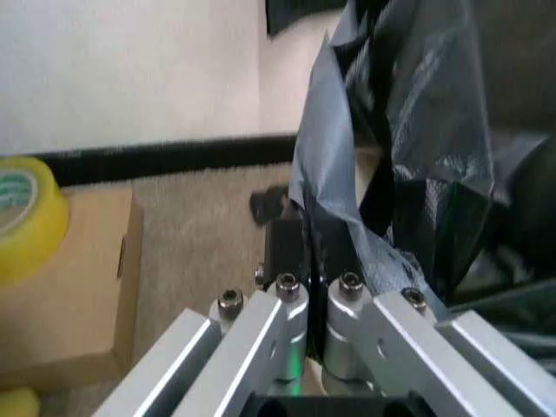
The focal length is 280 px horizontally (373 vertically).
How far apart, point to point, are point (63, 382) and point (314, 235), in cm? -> 34.1 cm.
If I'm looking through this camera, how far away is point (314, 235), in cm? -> 11.5 cm.
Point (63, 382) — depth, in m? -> 0.302 m.
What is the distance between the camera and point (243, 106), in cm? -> 47.8 cm.
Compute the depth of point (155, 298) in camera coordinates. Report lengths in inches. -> 15.2 in.
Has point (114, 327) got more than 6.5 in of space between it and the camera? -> Yes.
